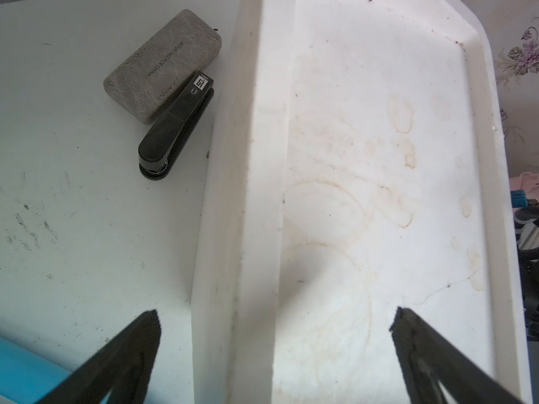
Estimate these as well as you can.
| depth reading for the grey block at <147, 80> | 309 mm |
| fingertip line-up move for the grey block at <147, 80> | left by 167 mm / up by 62 mm |
